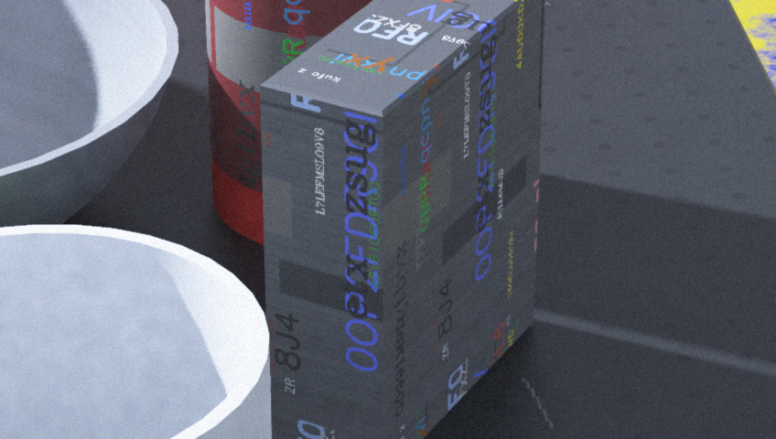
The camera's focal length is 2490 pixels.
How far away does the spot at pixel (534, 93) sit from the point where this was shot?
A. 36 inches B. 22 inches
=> B.
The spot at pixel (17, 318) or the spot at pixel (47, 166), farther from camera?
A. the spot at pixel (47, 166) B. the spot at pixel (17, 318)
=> A.
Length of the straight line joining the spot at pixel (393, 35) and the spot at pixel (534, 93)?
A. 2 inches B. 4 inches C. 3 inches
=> A.
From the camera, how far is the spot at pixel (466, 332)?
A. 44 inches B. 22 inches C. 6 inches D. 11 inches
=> B.
